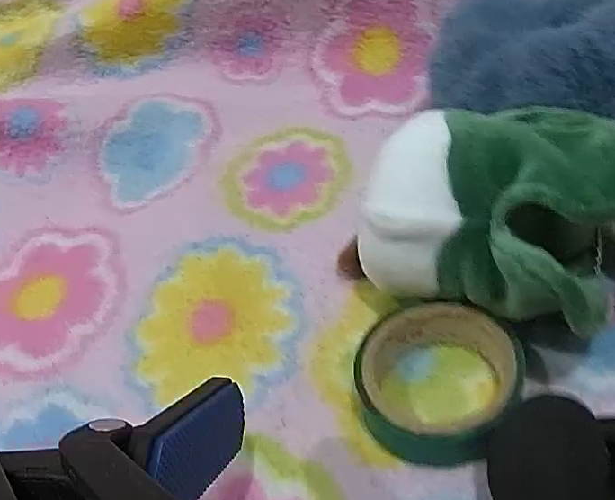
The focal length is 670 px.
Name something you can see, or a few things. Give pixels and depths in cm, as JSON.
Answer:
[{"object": "flowered pink blanket", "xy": [75, 5], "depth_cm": 29.8}, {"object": "green tape roll", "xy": [443, 383], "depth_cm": 19.2}]

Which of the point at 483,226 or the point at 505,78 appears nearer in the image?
the point at 483,226

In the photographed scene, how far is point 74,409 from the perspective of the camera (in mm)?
197

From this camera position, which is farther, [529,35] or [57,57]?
[57,57]

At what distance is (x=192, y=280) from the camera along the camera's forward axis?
0.750 ft

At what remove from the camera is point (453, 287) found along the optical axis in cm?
18.4

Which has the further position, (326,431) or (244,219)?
(244,219)

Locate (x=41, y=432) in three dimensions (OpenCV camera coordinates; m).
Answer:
(-0.084, 0.055, 0.191)

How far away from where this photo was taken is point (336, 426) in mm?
186

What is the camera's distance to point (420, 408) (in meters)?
0.187

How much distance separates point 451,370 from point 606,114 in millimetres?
98

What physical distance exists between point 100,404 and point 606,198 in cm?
16.0

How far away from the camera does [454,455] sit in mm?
170

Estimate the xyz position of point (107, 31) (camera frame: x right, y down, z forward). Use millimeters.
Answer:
(-95, -98, 289)

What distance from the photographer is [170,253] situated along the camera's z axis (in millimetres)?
237

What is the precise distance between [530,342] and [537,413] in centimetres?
5.1

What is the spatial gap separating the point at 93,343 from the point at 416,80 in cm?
17.4

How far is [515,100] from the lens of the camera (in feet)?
0.699
